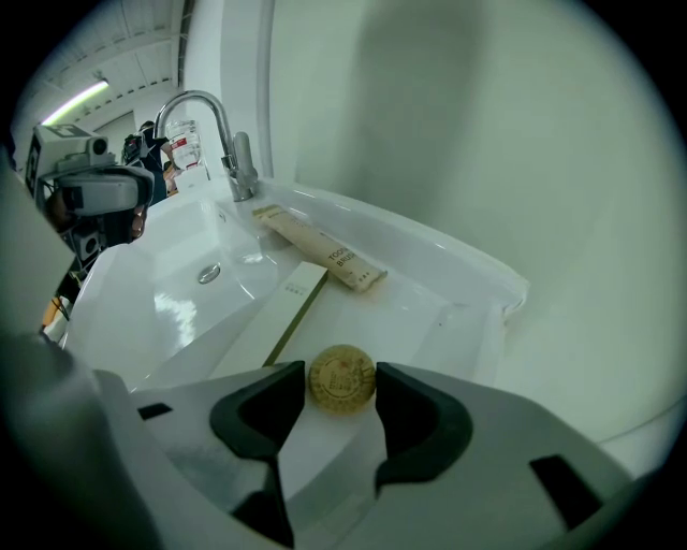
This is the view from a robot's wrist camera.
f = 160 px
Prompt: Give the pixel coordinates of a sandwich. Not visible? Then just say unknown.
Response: unknown

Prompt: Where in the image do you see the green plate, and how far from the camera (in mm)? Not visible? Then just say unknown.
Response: unknown

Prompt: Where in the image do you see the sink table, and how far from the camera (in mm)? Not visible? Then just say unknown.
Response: column 429, row 306, 150 mm

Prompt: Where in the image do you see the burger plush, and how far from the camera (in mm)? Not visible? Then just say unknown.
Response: unknown

